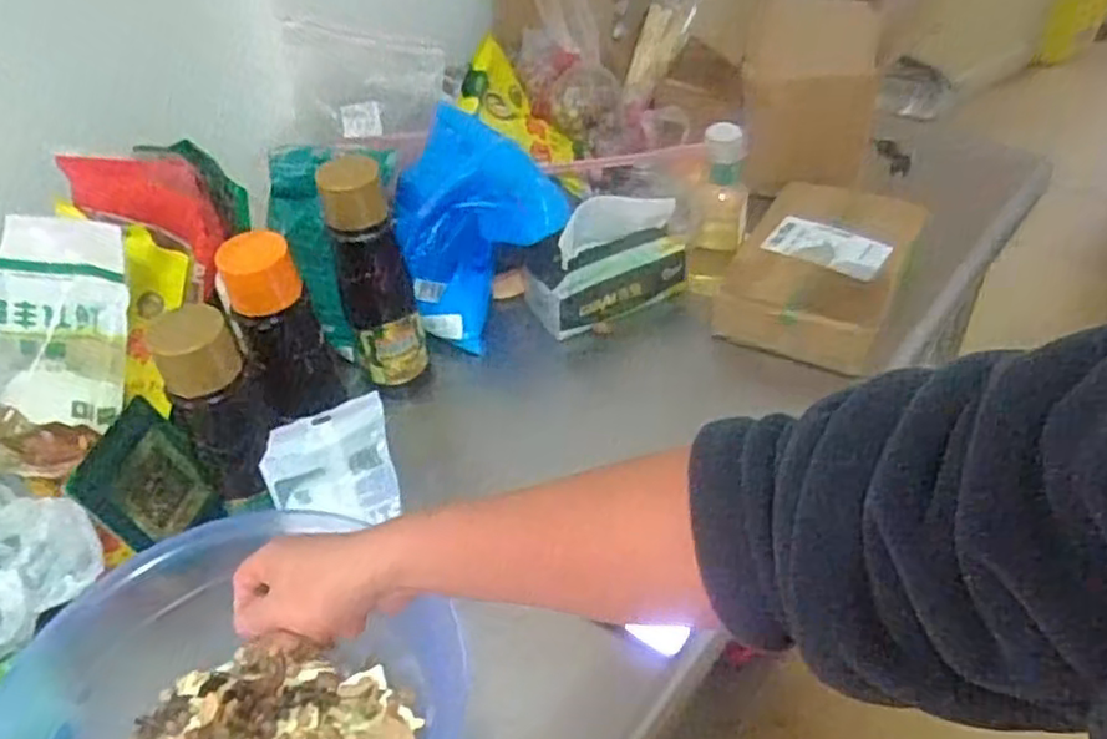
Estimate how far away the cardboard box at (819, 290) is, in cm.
94.2
